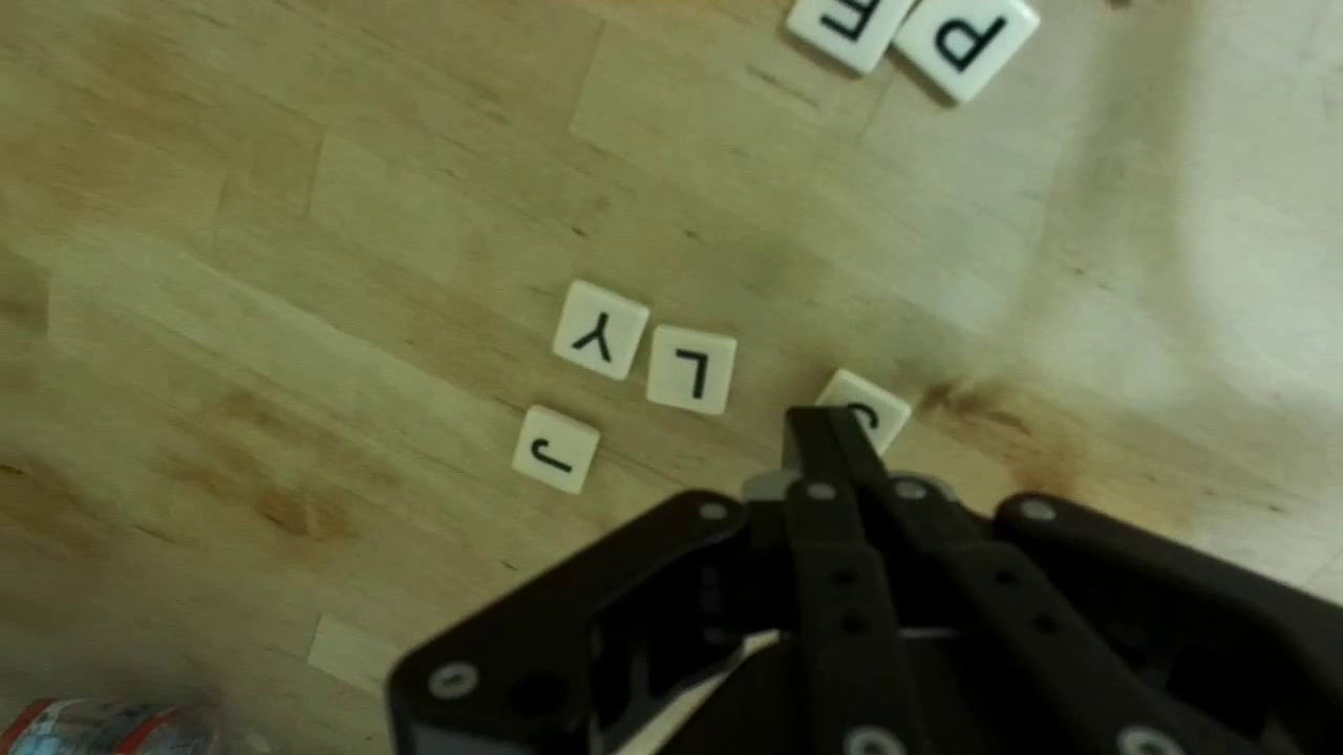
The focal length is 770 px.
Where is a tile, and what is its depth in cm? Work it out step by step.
Location: (693, 354)
Edge pixels: (650, 362), (730, 377)
Size in pixels = sqrt((730 - 650)^2 + (377 - 362)^2) = 81 px
Actual size: about 1.9 cm
Depth = focal length * actual size / size in pixels = 770 * 1.9 / 81 = 18.1 cm
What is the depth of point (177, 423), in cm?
21.5
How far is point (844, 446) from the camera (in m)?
0.147
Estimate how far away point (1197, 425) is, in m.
0.163
